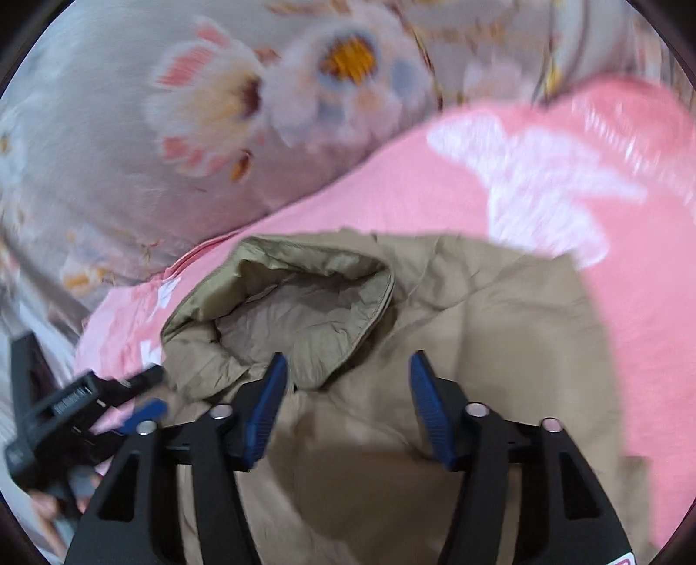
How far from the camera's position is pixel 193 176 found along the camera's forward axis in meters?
0.309

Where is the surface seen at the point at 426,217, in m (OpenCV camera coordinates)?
(0.062, -0.060, 0.206)

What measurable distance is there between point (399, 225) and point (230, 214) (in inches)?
12.23

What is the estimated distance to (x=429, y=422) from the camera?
79 millimetres

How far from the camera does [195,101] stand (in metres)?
0.217

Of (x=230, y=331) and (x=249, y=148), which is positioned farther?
(x=249, y=148)

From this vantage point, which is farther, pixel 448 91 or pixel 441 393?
pixel 448 91

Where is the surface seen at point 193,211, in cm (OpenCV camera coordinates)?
(-25.4, -13.2, 37.4)

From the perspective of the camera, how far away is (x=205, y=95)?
21.5 cm

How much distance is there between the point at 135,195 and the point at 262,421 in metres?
0.427

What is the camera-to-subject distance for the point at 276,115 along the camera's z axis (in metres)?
0.274

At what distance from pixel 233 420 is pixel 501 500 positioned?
75 mm

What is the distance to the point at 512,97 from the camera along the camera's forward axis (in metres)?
0.252

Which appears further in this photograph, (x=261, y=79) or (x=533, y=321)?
(x=261, y=79)

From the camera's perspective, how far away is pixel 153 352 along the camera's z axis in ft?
1.057

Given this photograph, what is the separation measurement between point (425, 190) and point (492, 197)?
63 millimetres

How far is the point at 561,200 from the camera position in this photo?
0.152 m

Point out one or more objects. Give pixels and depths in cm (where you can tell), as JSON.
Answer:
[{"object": "jacket", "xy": [500, 330]}, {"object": "pink blanket", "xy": [544, 183], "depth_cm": 16.8}, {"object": "floral quilt", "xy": [218, 109], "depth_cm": 23.7}]
